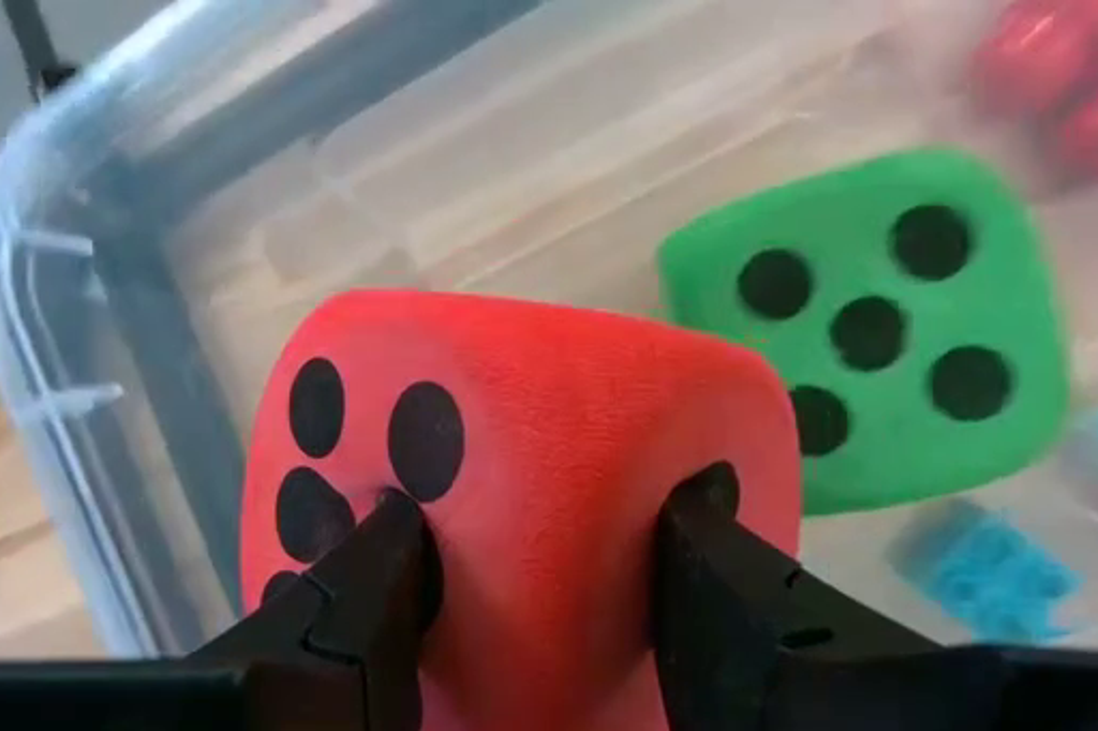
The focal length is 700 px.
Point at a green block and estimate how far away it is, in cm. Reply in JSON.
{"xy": [865, 271], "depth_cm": 15.5}
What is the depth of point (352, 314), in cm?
10.8
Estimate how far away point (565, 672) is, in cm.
8.3
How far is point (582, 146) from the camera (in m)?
0.251
